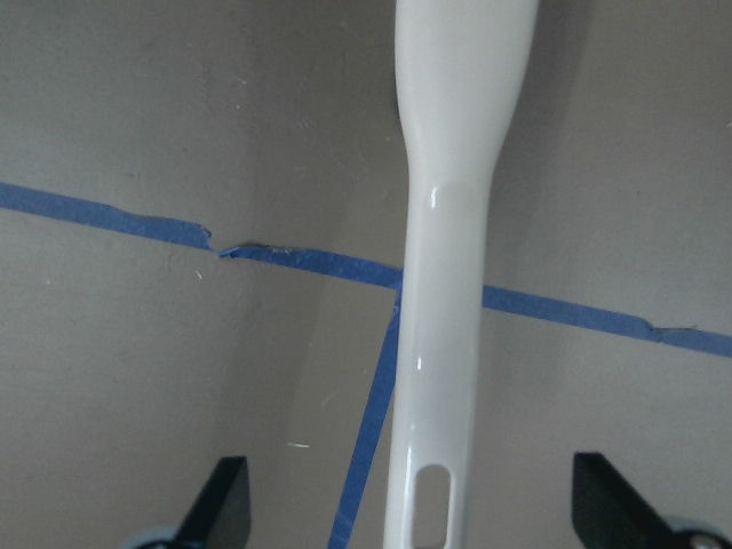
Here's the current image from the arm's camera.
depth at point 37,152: 19.8 centimetres
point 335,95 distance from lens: 19.5 centimetres
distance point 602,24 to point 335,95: 9.9 centimetres
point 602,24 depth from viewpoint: 19.0 centimetres
